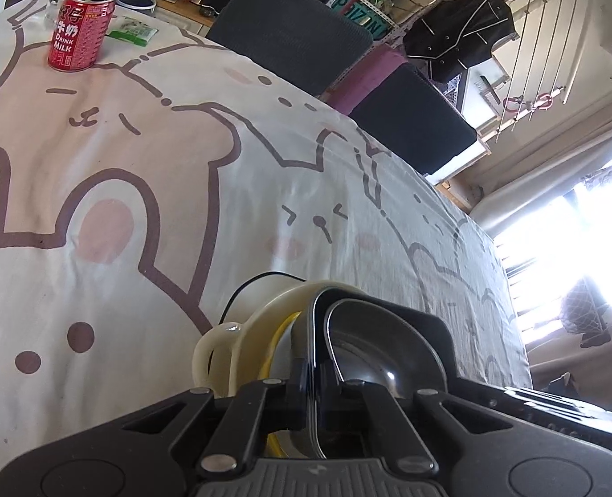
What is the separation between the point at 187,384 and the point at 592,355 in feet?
8.099

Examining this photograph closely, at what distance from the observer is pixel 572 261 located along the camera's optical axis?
7.064ft

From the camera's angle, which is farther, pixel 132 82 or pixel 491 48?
pixel 491 48

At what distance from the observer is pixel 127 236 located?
23.9cm

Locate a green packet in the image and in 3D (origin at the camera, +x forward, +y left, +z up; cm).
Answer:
[133, 31], at (35.5, 24.5, 32.0)

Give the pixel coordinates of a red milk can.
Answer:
[81,29]

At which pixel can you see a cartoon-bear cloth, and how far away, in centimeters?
(140, 187), 26.6 centimeters

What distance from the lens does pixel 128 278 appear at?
8.83 inches

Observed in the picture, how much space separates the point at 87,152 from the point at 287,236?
21.9 cm

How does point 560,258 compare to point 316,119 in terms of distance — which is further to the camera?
point 560,258

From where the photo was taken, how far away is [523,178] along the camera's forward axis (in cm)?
250.7

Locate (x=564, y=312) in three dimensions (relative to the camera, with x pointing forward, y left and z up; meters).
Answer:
(1.543, -1.563, -0.336)

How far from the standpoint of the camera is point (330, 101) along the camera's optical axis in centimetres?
190.7

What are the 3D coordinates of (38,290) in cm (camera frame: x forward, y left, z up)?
(17.4, 18.6, -2.1)

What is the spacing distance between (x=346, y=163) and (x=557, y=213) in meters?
2.958

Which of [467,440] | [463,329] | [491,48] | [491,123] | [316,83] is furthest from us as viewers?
[491,123]

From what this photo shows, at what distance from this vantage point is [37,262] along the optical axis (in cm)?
18.1

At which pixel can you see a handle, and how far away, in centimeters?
(203, 356), 16.8 centimeters

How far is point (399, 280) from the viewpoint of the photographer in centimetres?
44.3

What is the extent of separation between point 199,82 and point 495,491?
0.472m

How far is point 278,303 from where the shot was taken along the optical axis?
0.200 meters
